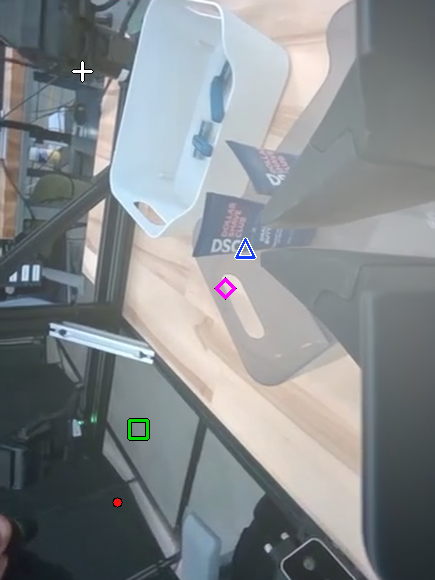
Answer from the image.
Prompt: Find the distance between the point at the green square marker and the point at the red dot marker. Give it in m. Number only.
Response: 0.45

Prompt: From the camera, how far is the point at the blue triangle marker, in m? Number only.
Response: 0.28

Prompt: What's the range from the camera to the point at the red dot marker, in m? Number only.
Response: 2.45

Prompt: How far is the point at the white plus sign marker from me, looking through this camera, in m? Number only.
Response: 0.46

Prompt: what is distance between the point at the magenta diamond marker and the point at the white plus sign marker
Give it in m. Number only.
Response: 0.35

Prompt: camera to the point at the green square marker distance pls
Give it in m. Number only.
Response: 2.47

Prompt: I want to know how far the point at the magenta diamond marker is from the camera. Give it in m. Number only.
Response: 0.30

